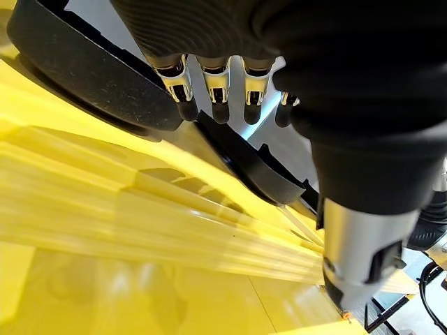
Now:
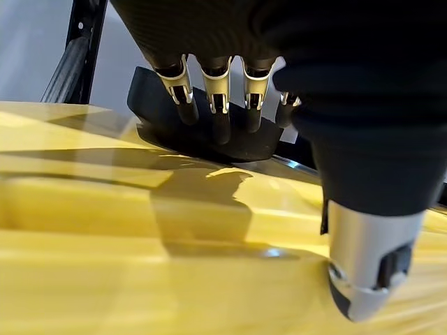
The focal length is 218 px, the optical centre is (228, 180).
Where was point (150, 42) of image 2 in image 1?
on the gripper
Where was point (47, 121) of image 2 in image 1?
out of view
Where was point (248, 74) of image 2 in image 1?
on the gripper
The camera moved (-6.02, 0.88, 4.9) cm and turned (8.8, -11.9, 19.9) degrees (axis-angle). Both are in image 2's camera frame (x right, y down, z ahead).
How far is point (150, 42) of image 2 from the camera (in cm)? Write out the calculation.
Same point in image 1: it moves with the camera, so can't triangulate
Estimated depth ≈ 8.0 cm
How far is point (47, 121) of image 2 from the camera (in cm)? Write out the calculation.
Same point in image 1: out of view, so can't triangulate
Estimated depth ≈ 15.1 cm
